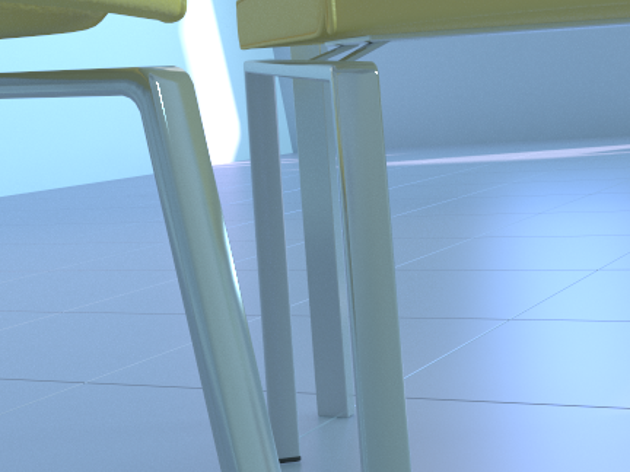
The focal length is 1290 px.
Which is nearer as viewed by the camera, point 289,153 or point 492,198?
point 492,198

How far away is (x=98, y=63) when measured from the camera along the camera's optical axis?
5197 mm

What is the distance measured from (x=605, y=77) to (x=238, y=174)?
1.74 metres

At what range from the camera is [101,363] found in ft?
5.08

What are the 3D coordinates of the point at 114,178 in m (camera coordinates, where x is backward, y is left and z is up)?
(-5.28, 0.81, 0.24)

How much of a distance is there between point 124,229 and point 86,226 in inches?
7.7

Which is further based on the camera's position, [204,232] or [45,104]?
[45,104]

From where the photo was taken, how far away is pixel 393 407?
0.63m

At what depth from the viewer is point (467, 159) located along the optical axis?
4.84 metres

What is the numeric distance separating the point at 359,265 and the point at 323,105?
55 cm

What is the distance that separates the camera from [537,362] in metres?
1.37

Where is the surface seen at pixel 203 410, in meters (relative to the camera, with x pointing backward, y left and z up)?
(-1.28, 0.11, -0.17)

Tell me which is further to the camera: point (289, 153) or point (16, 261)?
point (289, 153)

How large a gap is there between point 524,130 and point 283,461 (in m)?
4.89

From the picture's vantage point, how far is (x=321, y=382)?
1.21 metres

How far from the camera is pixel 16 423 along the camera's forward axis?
1289 mm

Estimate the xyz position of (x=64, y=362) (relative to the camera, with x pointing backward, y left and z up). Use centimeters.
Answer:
(-157, 30, -15)

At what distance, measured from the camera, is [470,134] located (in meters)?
5.95

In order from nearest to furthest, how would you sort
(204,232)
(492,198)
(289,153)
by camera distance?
(204,232) < (492,198) < (289,153)

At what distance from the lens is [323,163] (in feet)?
3.87

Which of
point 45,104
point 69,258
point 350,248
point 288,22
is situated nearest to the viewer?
point 350,248

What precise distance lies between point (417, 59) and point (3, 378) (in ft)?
15.4

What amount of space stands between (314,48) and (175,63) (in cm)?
456
